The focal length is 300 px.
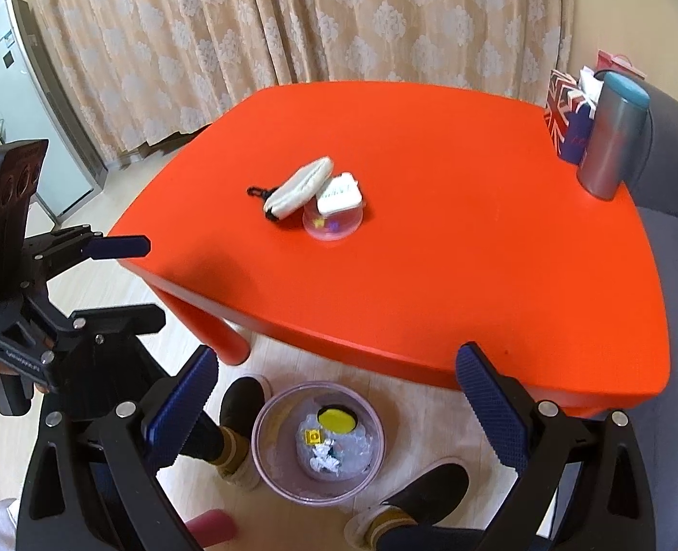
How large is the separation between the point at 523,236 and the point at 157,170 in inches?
73.68

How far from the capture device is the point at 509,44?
2.516 ft

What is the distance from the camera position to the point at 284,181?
34.5 cm

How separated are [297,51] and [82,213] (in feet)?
5.75

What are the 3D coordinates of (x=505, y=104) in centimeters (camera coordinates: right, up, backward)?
(30.9, 31.0, -41.2)

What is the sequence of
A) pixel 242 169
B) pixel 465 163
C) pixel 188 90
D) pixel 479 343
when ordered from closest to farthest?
pixel 479 343, pixel 465 163, pixel 242 169, pixel 188 90

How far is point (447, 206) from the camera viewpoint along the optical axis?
0.28m

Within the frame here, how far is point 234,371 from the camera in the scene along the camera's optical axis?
2.327 feet

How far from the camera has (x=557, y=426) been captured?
0.06m

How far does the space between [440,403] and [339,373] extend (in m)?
0.25

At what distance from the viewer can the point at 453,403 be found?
1.941 ft

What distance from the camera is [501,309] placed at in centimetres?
21.1

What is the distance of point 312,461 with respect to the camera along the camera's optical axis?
0.52 m

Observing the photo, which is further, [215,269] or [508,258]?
[215,269]

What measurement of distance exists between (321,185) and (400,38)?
3.560 feet

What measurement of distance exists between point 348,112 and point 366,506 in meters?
0.76

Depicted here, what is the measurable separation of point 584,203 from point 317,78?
1.20m

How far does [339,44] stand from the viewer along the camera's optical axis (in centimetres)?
93.8

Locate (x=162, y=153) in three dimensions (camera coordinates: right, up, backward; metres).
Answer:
(-1.184, 0.808, -1.607)

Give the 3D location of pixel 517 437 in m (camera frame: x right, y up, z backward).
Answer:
(0.050, -0.046, -0.063)

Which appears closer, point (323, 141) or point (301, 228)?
point (301, 228)

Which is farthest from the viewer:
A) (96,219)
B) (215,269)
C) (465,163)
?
(96,219)

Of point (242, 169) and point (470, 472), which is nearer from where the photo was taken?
point (242, 169)
